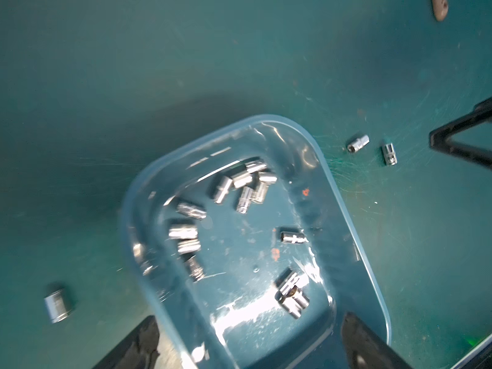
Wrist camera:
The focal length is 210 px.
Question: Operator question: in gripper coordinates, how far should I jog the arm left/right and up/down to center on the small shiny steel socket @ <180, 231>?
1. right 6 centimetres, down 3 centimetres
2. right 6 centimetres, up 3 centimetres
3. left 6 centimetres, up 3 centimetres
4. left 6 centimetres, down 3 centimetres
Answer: 4

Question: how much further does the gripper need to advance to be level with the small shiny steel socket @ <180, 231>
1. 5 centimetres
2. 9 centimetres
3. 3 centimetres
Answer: 2

